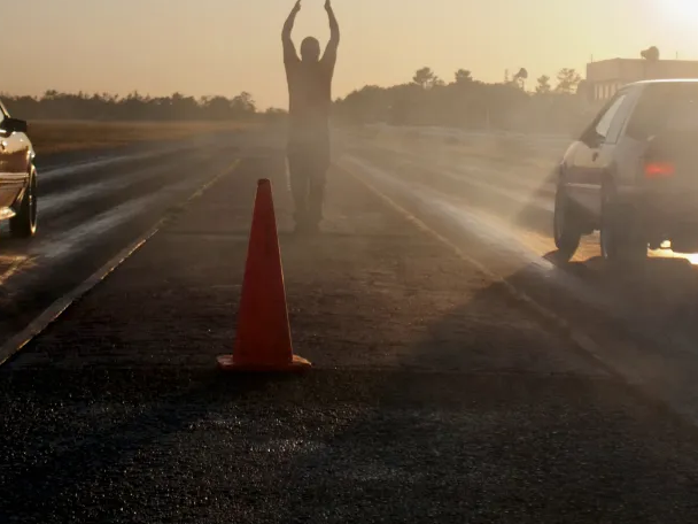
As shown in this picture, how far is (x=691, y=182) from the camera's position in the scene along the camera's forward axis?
460 inches

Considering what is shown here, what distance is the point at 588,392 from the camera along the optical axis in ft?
23.1

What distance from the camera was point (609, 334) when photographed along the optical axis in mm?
9075

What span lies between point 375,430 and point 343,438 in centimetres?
22

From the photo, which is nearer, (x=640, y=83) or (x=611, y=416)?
(x=611, y=416)

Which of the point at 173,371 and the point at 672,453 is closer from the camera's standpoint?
the point at 672,453

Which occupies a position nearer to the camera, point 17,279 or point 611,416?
point 611,416

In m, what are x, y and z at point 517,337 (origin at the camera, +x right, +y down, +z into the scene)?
(1.11, 0.50, 8.86)

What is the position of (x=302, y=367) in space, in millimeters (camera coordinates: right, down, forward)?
(-263, 594, 7576)

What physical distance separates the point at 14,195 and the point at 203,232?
2724 mm

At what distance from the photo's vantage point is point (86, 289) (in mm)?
10993

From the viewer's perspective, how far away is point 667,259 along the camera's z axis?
1447cm

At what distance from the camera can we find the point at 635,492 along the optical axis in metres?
5.16

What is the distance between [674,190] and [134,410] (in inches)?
262

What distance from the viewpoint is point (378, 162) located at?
158 feet

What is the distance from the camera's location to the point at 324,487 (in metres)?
5.13

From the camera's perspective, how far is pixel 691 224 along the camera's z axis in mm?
11725

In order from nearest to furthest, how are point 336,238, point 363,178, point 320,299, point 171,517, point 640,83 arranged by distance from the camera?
point 171,517, point 320,299, point 640,83, point 336,238, point 363,178

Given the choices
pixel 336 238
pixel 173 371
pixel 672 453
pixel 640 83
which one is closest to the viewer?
pixel 672 453

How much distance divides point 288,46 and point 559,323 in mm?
7354

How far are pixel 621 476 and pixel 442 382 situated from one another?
200cm

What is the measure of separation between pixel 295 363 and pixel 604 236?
6198mm

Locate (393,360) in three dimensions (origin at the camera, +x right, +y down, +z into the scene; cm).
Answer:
(26, 58, 791)
